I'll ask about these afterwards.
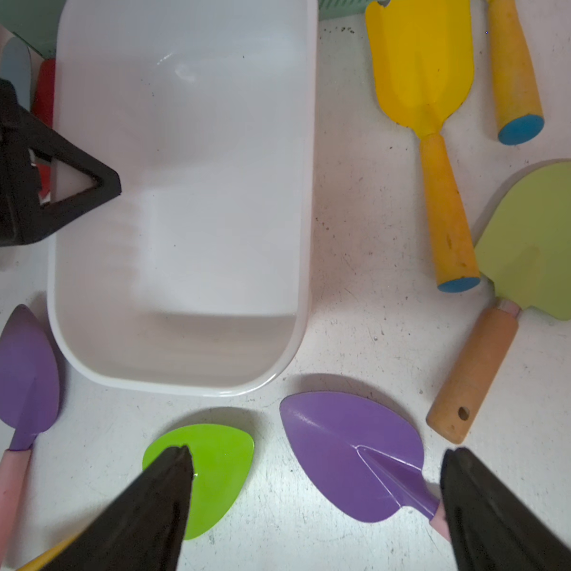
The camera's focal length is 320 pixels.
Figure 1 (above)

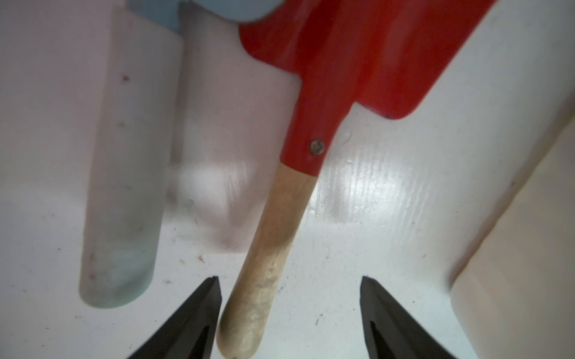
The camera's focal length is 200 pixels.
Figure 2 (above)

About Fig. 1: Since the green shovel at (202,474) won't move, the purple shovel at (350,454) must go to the left in the image to meet it.
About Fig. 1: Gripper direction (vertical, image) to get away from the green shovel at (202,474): up.
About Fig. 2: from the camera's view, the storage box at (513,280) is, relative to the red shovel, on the right.
